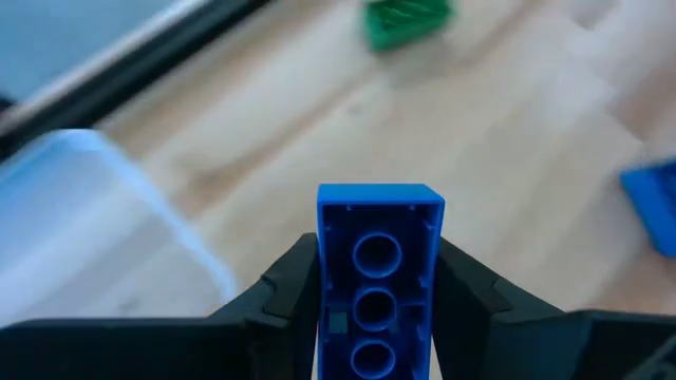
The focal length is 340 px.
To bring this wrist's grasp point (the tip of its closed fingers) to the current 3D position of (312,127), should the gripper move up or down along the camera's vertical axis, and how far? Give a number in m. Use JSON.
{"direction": "up", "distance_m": 0.066}

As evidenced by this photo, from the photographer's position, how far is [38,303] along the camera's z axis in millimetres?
205

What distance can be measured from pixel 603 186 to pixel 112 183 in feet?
1.138

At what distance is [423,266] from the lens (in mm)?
92

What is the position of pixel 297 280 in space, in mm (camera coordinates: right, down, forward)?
(-9, 19, 74)

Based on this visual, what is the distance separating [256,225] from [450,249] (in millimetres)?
156

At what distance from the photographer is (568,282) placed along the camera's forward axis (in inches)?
9.24

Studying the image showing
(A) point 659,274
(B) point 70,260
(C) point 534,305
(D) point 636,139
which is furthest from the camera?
(D) point 636,139

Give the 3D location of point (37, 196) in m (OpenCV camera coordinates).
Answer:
(-0.190, 0.002, 0.212)

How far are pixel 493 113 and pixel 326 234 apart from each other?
0.219 meters

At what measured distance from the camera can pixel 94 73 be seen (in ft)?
0.753

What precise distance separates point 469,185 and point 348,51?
0.134m

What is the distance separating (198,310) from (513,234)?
21.6 centimetres

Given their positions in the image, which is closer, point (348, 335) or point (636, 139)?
point (348, 335)

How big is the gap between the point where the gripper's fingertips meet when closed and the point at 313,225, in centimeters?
12.1

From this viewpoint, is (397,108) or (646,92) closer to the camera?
(397,108)

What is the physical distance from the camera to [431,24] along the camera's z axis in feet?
0.822

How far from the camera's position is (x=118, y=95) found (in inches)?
8.86

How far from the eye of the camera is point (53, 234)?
0.698ft

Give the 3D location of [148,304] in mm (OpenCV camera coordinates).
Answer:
(-118, 69, 209)

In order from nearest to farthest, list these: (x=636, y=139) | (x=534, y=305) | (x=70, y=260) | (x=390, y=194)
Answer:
(x=534, y=305)
(x=390, y=194)
(x=70, y=260)
(x=636, y=139)

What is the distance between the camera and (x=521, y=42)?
274mm

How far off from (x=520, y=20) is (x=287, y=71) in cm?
19.6

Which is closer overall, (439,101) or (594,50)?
(439,101)

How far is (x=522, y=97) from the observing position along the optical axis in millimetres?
263

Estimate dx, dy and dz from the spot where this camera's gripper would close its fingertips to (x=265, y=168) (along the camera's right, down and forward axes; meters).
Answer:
(-0.061, -0.036, 0.123)

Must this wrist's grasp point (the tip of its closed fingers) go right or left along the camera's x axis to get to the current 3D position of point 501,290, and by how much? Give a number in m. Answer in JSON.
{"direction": "right", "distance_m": 0.023}
